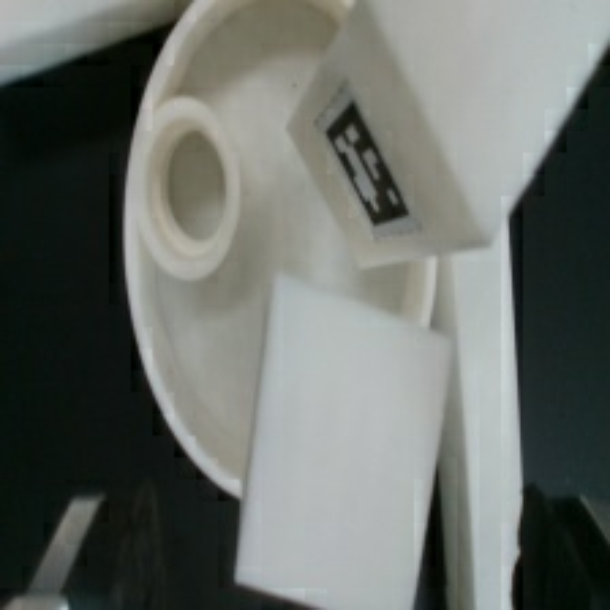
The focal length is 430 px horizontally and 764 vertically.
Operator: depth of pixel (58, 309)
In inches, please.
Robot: Approximately 6.4 inches.
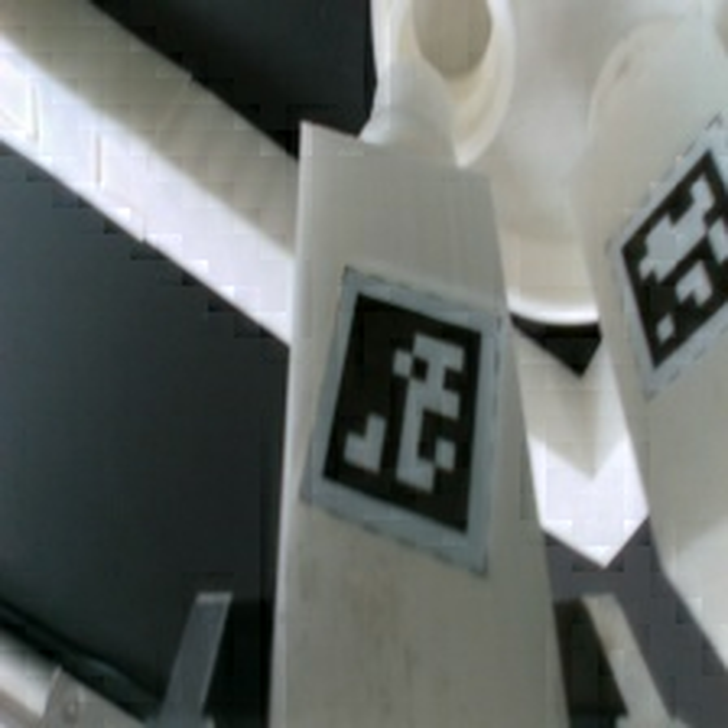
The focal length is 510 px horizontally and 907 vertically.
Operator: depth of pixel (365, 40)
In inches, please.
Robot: Approximately 6.4 inches.
